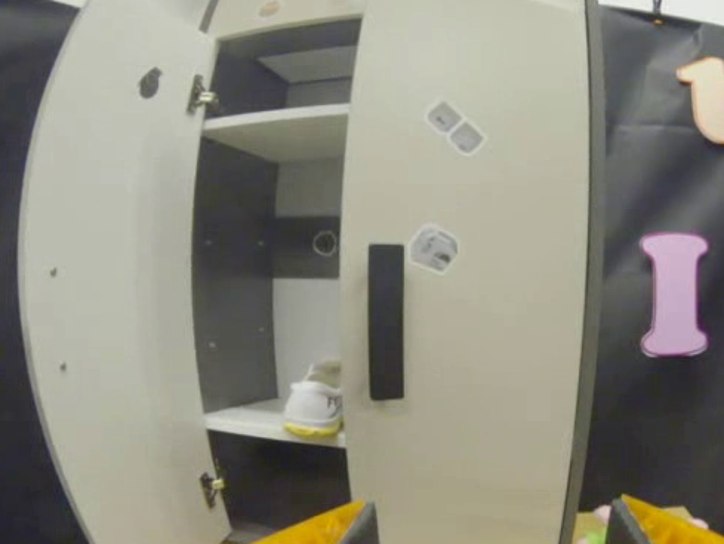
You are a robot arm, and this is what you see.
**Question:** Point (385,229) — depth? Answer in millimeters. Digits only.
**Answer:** 468

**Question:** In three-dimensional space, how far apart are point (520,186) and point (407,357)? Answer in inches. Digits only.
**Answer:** 9.0

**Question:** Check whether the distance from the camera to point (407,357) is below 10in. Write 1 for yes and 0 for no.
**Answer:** 0

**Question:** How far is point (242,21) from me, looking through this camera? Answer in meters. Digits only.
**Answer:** 0.562

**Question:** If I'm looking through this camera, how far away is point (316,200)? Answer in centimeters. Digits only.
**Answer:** 82.7

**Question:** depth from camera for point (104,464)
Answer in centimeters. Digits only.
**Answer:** 40.0

